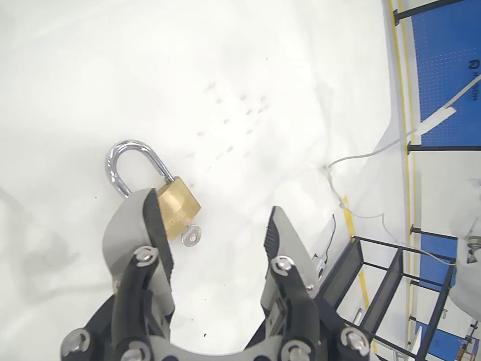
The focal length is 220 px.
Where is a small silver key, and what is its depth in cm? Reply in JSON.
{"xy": [190, 237], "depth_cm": 18.9}
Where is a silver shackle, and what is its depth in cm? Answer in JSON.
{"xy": [129, 162], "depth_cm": 15.4}
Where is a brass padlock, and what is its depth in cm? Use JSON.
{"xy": [178, 206], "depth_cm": 16.8}
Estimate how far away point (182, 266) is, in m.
0.202
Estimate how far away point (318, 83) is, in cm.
27.7
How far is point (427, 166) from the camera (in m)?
2.683
